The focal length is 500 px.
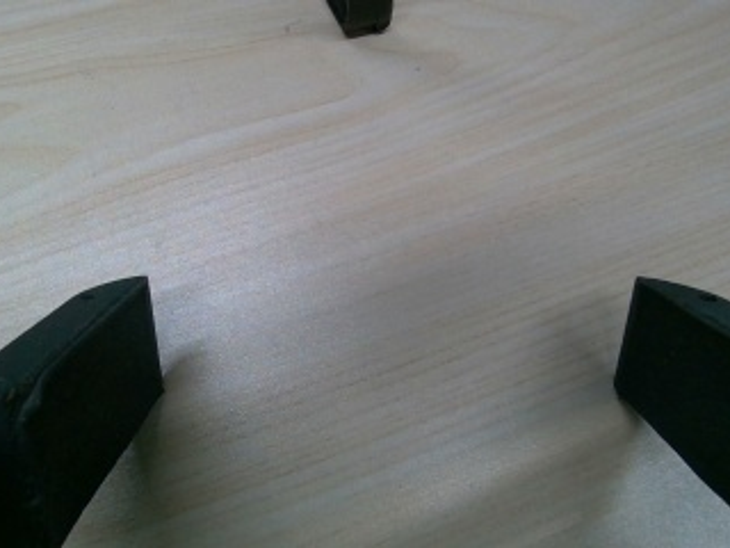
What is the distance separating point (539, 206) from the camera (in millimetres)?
141

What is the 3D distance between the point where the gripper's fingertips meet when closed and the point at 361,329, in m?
0.012

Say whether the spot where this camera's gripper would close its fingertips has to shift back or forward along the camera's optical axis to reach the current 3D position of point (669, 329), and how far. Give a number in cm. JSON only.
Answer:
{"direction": "back", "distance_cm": 3.3}

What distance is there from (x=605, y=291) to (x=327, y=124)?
3.61 inches

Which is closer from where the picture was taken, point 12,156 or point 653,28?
point 12,156

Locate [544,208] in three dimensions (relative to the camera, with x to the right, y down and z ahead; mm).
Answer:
(50, -18, 140)

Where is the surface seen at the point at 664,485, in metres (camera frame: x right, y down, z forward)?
(0.065, 0.046, 0.109)

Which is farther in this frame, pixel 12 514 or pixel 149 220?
pixel 149 220

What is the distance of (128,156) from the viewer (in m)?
0.144

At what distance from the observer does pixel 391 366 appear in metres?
0.119

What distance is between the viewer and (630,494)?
4.28 inches

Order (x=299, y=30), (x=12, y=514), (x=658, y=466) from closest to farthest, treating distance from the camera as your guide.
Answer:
(x=12, y=514), (x=658, y=466), (x=299, y=30)

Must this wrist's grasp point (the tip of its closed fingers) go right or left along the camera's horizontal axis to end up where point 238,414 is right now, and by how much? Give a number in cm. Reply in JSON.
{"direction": "left", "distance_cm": 3.4}

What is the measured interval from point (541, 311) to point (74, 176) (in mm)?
135

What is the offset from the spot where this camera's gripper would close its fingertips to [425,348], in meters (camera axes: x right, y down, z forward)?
(0.010, 0.011, 0.008)

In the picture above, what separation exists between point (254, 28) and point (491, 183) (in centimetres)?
9.8

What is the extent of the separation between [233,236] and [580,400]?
0.316 ft

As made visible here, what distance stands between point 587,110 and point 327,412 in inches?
4.83

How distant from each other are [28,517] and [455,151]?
0.130m

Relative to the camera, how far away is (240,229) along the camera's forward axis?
0.440 feet

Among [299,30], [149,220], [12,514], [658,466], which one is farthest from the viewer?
[299,30]

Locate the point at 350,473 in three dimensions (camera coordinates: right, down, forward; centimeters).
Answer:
(-0.3, 4.4, 10.8)

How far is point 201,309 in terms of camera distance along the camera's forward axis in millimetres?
123

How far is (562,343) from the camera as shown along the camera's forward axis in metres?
0.124

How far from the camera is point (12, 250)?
0.421ft

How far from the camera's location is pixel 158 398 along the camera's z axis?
0.341 feet

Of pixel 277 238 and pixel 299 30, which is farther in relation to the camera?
pixel 299 30
